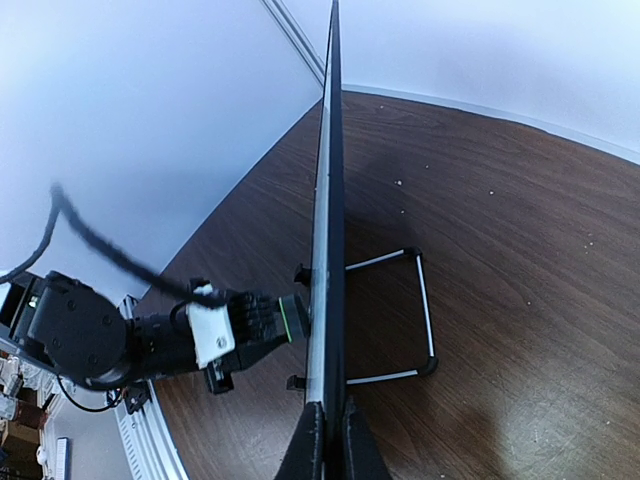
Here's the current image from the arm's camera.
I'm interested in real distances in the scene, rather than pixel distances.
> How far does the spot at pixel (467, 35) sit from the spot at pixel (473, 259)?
about 31.7cm
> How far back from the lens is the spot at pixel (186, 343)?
about 25.6cm
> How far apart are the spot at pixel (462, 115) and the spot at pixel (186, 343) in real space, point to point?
about 50.3cm
